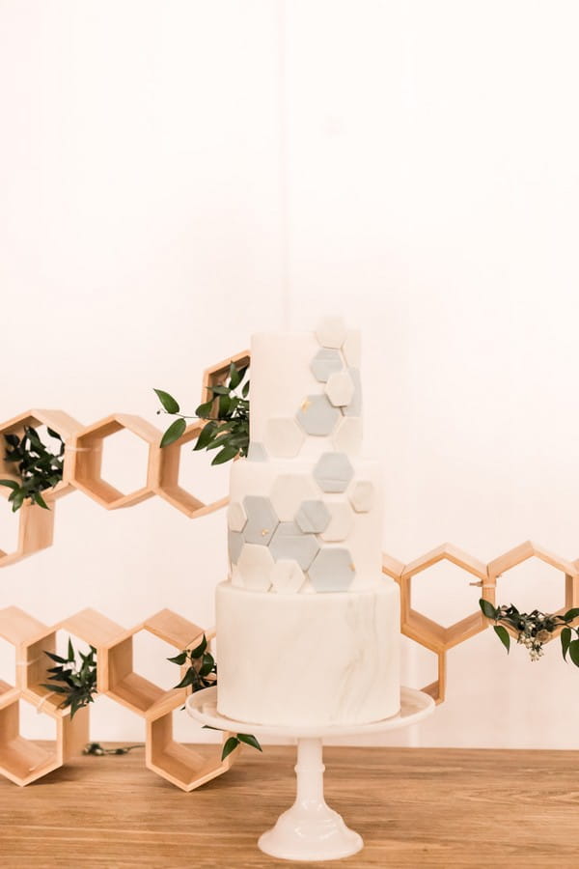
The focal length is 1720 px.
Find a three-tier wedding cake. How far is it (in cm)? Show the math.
Position in the image: (306, 547)
Edge pixels: (303, 333), (309, 724)
Size in pixels = √((309 − 303)² + (724 − 333)²) = 391 px
Physical size ≈ 51.5 cm
Depth = focal length × physical size / size in pixels = 1720 × 51.5 / 391 = 226.5 cm
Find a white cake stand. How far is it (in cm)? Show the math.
Position in the image: (310, 802)
Edge pixels: (260, 847), (402, 688)
Size in pixels = √((402 − 260)² + (847 − 688)²) = 213 px
Physical size ≈ 28.8 cm
Depth = focal length × physical size / size in pixels = 1720 × 28.8 / 213 = 232.6 cm
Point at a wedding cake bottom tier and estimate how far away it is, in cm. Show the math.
Position in the image: (308, 657)
Edge pixels: (217, 657), (399, 655)
Size in pixels = √((399 − 217)² + (657 − 655)²) = 182 px
Physical size ≈ 23.6 cm
Depth = focal length × physical size / size in pixels = 1720 × 23.6 / 182 = 223.0 cm
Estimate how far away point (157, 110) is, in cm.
292.5
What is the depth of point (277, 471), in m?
2.274
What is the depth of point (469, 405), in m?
2.861
